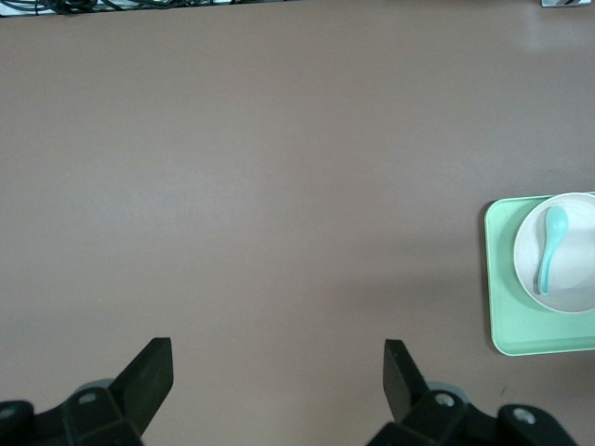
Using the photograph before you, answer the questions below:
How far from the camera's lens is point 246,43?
0.596 metres

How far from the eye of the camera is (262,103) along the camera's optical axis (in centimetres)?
59.8

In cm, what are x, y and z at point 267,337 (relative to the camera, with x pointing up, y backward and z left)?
(-18.6, -60.6, 5.6)

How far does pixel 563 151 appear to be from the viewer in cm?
60.3

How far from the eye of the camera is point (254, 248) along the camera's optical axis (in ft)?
1.976

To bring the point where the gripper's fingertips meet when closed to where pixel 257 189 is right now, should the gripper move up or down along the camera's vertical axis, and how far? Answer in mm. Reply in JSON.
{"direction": "up", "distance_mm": 125}

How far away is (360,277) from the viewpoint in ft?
1.986

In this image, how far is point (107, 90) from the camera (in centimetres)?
59.5

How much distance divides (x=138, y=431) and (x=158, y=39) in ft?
2.075

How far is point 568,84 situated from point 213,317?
2.343ft

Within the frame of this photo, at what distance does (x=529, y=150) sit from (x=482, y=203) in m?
0.119

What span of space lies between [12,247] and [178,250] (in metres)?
0.281

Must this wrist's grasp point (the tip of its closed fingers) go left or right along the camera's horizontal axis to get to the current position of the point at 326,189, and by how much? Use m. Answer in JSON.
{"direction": "right", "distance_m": 0.054}

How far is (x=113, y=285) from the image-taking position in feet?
1.975

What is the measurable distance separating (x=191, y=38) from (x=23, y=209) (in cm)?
40.0

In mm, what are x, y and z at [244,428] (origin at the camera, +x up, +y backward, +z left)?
(-344, -609, 94)

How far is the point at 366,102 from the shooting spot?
0.599m

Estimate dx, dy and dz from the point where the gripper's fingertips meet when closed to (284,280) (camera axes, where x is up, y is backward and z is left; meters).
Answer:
(-0.027, -0.440, 0.015)

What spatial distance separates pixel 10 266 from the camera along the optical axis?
23.63 inches

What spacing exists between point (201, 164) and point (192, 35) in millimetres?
215

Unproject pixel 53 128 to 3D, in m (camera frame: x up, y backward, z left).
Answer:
(0.164, -0.596, 0.412)

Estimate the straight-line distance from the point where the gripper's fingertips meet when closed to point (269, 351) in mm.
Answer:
468
